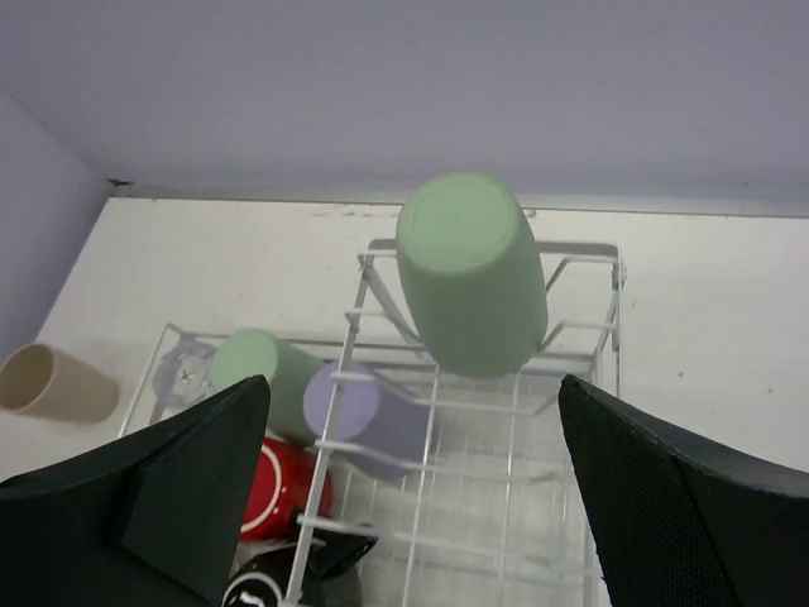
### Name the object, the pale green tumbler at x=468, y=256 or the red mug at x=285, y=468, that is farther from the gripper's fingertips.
The red mug

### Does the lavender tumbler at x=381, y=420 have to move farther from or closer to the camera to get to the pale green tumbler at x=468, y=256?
Closer

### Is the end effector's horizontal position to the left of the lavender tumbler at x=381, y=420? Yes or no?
No

